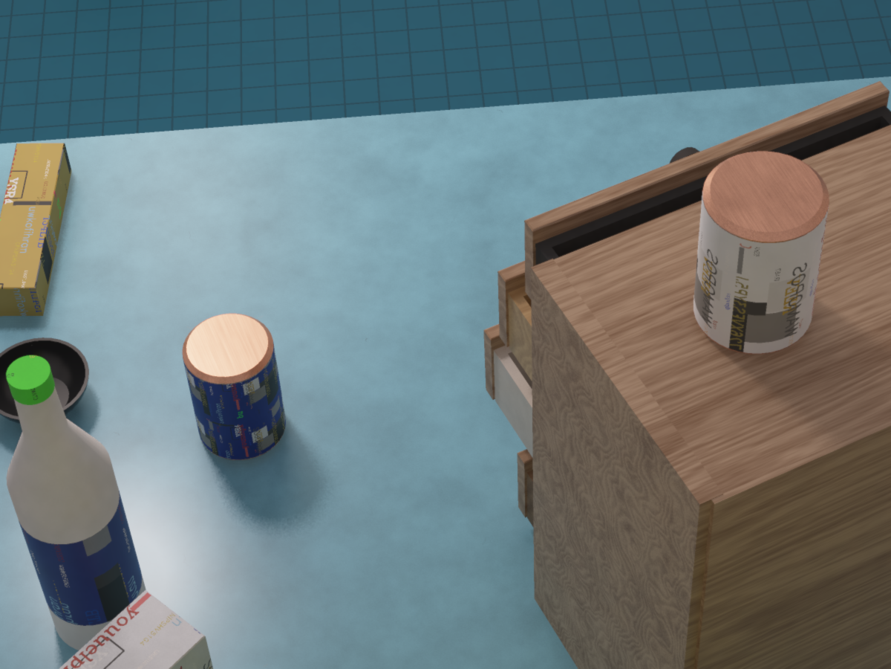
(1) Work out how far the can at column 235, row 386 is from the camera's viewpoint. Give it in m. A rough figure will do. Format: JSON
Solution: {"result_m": 1.6}
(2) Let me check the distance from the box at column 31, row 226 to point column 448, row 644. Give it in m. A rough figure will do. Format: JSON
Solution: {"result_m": 0.6}
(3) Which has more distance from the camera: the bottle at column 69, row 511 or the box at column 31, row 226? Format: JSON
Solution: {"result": "box"}
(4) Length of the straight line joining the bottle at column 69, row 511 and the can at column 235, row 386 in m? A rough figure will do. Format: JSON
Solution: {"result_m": 0.2}
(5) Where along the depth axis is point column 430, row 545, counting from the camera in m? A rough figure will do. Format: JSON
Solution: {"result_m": 1.7}
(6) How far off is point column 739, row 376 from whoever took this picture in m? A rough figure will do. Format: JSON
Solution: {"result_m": 1.3}
